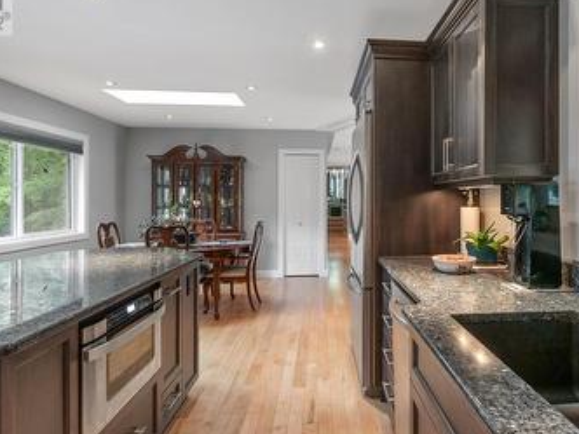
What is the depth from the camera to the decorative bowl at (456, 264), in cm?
214.6
